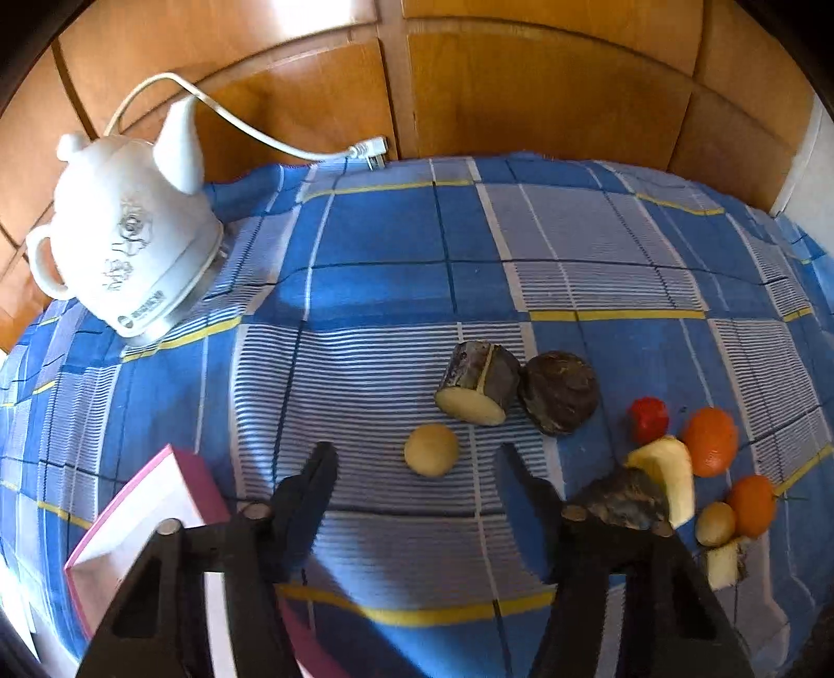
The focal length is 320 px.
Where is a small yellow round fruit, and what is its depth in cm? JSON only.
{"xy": [432, 448], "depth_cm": 13.7}
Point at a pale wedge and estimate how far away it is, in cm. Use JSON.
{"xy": [667, 473], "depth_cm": 10.5}
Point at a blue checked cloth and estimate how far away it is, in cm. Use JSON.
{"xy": [396, 251], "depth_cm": 21.6}
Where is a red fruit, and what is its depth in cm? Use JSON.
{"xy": [647, 420], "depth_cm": 13.1}
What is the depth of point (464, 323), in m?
0.185
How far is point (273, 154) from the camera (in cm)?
28.3
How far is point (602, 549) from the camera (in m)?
0.059
